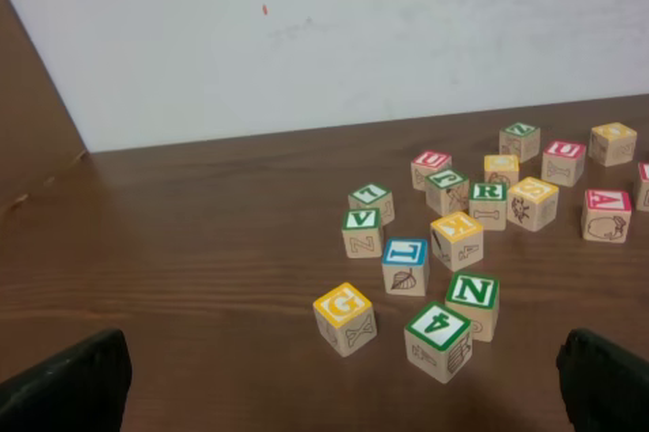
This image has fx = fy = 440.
The width of the block seen at <438, 328> is four centimetres.
